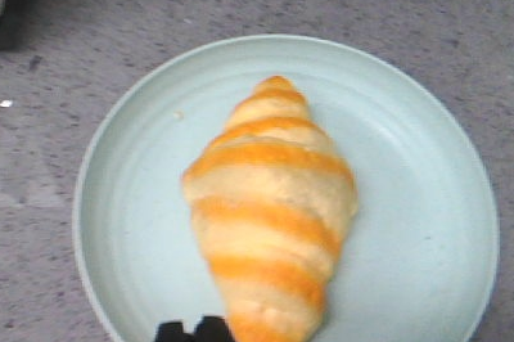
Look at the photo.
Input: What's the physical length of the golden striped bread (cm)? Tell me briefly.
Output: around 11.5cm
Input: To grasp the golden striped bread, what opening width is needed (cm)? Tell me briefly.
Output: Roughly 7.8cm.
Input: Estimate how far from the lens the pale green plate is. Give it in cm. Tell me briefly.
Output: Maybe 31.0cm.
